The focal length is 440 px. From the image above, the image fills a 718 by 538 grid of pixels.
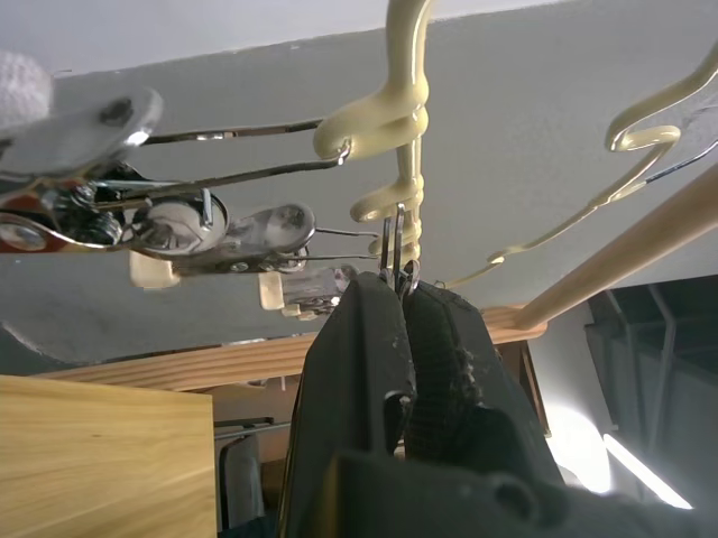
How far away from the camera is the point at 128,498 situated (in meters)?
0.327

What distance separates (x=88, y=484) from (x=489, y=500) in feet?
1.126

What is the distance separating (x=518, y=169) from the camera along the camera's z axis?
24.21 inches

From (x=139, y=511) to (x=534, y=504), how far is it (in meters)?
0.373

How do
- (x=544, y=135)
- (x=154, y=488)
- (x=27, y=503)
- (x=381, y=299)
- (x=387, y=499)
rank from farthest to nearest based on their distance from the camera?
1. (x=544, y=135)
2. (x=154, y=488)
3. (x=27, y=503)
4. (x=381, y=299)
5. (x=387, y=499)

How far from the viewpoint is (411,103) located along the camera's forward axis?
0.255ft

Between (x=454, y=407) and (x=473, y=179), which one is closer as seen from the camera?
(x=454, y=407)

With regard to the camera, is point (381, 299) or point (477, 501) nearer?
point (477, 501)

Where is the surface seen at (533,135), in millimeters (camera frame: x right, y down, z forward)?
(234, -178, 583)

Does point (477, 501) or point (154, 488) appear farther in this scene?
point (154, 488)

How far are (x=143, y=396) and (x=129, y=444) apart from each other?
0.048 m

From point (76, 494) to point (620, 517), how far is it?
13.45 inches

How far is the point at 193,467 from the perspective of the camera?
1.352ft

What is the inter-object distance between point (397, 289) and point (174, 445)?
387 mm

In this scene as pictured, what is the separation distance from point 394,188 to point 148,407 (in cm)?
37.2

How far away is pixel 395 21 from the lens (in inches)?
2.75

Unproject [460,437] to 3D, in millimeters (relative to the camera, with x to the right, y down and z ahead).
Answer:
(15, 25, 65)

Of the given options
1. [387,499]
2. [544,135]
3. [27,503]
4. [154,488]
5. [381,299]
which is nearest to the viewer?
[387,499]

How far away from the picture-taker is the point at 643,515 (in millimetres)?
55

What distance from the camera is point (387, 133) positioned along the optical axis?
8.3 centimetres

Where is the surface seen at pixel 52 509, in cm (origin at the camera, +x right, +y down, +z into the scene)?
(-18.8, 14.8, 27.0)

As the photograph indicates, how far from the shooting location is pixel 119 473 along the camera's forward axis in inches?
12.93

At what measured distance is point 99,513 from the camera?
299 millimetres
